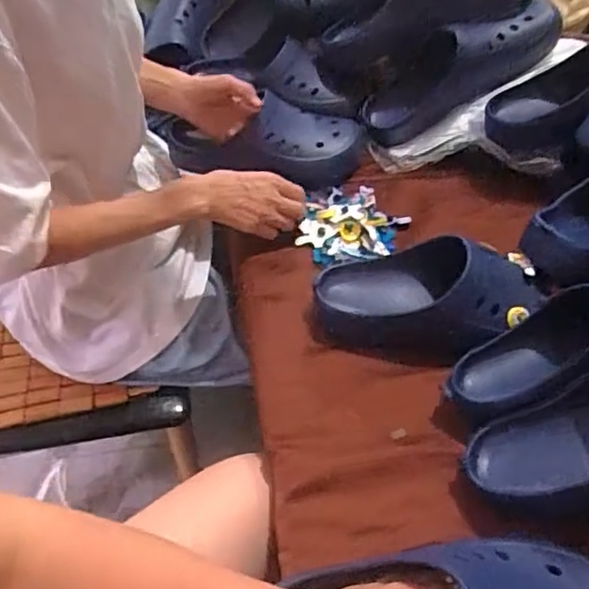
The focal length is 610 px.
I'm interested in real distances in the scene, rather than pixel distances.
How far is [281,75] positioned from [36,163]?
1.485 ft

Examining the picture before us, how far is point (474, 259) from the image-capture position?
61.5 cm

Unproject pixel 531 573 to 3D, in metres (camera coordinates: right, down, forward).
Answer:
(0.176, 0.208, 0.438)

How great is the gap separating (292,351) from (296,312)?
5.4 centimetres

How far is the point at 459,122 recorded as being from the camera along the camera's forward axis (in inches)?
32.78

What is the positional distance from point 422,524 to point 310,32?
2.351 feet

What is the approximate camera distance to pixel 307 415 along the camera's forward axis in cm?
60.3

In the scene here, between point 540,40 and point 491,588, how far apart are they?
706 millimetres

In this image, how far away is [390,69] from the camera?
87.4 centimetres

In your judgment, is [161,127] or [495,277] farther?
[161,127]

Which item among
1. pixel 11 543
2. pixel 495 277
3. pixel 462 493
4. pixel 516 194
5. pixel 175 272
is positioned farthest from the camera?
pixel 175 272

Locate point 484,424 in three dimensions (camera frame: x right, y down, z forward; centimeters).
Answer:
(17.4, 11.9, 54.5)

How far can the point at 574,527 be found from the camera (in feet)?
1.609

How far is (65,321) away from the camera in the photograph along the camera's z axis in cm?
78.9

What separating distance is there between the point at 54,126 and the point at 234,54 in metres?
0.343

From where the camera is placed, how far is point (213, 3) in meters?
1.031

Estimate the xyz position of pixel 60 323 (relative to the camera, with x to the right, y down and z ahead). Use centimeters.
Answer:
(-29.8, 3.7, 79.2)

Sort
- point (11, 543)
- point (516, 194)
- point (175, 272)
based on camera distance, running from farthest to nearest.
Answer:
point (175, 272) → point (516, 194) → point (11, 543)

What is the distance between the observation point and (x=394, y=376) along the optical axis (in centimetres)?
63.8

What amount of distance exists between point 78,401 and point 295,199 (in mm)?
403

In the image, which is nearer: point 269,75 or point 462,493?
point 462,493

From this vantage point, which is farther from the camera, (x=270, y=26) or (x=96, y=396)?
(x=270, y=26)

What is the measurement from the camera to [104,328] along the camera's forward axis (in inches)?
31.43
